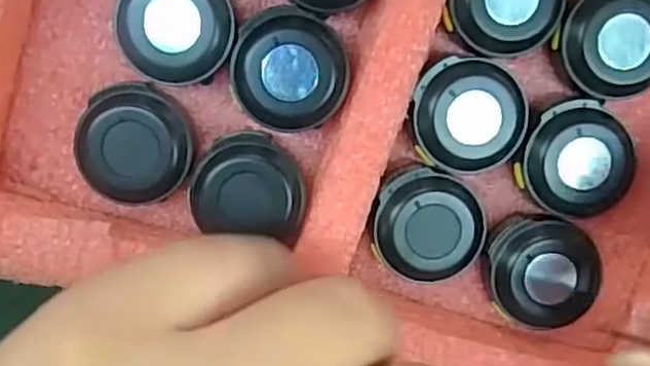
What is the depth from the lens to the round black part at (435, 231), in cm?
18.3
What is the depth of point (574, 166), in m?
0.17
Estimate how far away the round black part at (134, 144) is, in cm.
17.7
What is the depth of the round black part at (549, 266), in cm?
18.6
